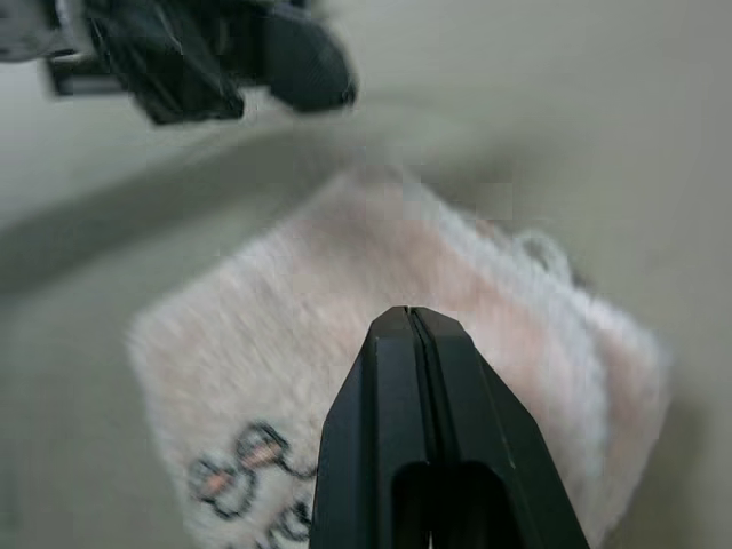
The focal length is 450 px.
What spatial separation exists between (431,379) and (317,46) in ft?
0.415

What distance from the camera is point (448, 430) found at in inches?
2.46

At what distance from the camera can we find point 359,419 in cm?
6.5

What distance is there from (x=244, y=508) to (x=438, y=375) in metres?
0.095

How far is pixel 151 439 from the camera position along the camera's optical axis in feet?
0.507

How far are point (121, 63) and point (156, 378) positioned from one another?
108 millimetres

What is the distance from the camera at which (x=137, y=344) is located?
0.593 ft

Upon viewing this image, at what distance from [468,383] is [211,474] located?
10.8cm

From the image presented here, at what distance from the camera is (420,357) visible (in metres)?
0.074

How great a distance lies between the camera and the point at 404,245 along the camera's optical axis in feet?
0.575

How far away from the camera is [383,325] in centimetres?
8.3

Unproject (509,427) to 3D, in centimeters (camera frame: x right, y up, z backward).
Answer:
(2.1, -2.1, -6.3)

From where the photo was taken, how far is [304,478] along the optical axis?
5.22 inches

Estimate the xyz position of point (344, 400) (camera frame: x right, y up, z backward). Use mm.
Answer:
(-3, -19, -70)

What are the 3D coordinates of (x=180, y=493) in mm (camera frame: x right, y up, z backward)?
(-57, -68, -141)

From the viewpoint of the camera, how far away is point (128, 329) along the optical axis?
0.616ft

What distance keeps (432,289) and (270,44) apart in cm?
10.3
